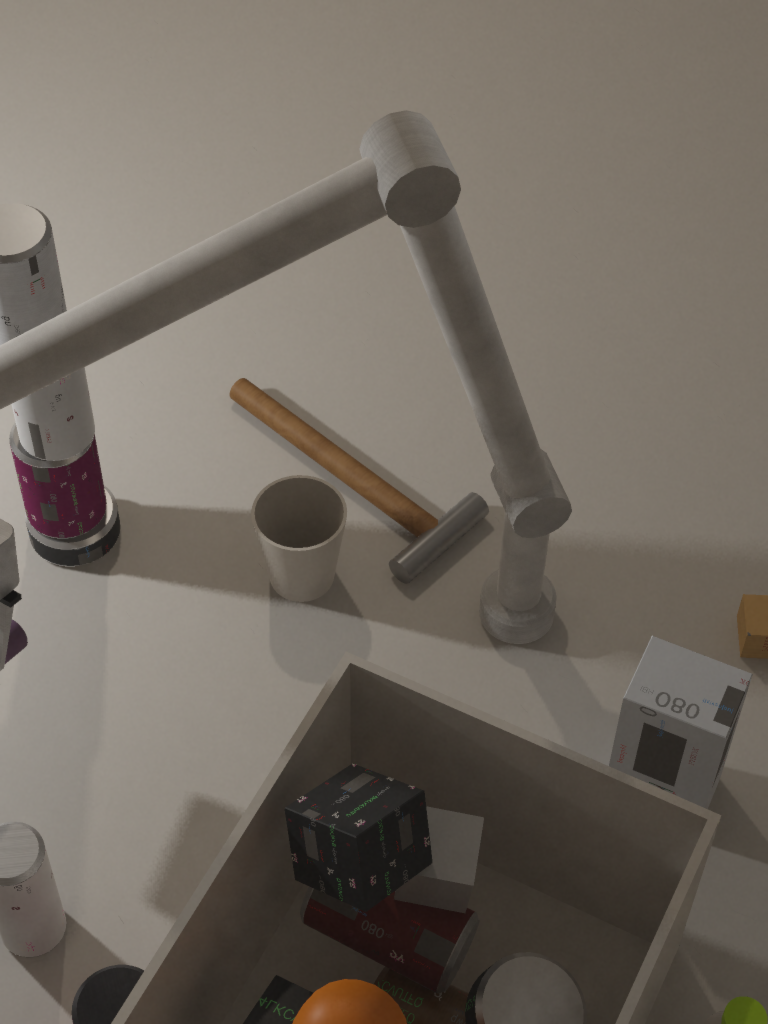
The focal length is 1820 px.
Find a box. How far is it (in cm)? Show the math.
Position in the image: (679, 720)
Edge pixels: (623, 700), (730, 741)
Apparent size = √((730 − 623)² + (741 − 700)²) = 115 px
Real size ≈ 8.8 cm
Distance = focal length × real size ÷ apparent size = 1820 × 8.8 ÷ 115 = 139.3 cm
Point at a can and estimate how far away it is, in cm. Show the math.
Position in the image: (60, 490)
Edge pixels: (19, 484), (100, 469)
Apparent size = √((100 − 19)² + (484 − 469)²) = 82 px
Real size ≈ 7.3 cm
Distance = focal length × real size ÷ apparent size = 1820 × 7.3 ÷ 82 = 162.0 cm
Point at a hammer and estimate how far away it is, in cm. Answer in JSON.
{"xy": [369, 485], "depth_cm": 171.6}
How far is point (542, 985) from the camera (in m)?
1.323
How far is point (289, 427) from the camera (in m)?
1.759
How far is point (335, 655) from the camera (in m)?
1.626
